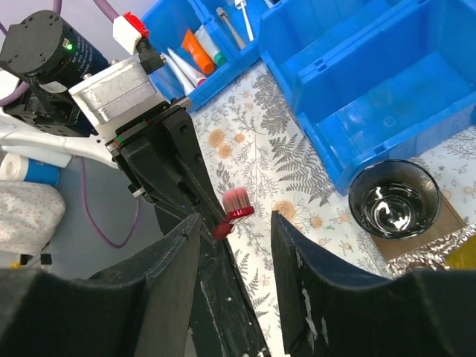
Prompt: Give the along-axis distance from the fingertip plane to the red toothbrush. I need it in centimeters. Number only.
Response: 0.8

